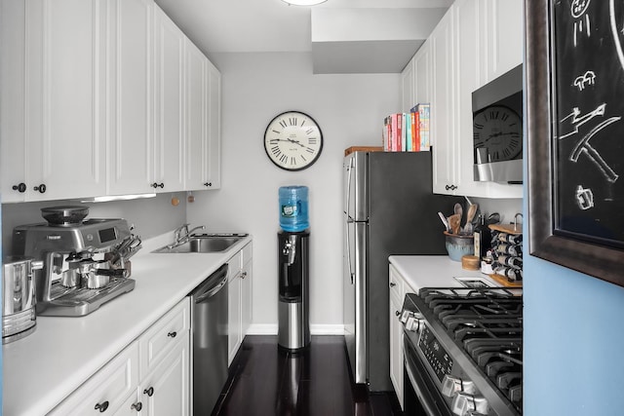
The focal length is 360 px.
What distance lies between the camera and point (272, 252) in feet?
11.2

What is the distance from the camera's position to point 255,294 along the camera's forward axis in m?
3.42

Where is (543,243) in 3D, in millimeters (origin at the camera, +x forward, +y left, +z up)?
(511, -332, -50)

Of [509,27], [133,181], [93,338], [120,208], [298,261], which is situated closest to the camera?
[93,338]

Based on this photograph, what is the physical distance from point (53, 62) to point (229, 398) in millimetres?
2130

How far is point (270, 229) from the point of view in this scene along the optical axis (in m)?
3.40

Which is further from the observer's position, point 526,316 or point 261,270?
point 261,270

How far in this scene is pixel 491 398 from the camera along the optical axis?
795 millimetres

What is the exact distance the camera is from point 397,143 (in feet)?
8.50

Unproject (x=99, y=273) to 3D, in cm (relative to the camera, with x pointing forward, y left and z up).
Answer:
(154, 91, -28)

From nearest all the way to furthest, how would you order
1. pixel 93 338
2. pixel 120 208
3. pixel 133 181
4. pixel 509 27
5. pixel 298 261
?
pixel 93 338 → pixel 509 27 → pixel 133 181 → pixel 120 208 → pixel 298 261

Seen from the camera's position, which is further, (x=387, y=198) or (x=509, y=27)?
(x=387, y=198)

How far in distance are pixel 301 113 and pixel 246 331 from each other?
206cm

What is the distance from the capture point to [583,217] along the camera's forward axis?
1.44ft

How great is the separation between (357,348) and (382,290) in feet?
1.42

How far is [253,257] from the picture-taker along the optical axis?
339 centimetres

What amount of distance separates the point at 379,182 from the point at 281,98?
1496mm

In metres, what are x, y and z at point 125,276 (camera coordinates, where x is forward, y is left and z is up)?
(1.72, 0.90, -0.33)

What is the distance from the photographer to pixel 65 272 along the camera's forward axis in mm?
1512

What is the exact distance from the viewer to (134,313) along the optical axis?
1.38 metres

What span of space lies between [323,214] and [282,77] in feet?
4.45

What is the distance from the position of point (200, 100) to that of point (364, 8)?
4.62ft

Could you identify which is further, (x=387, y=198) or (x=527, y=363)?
(x=387, y=198)
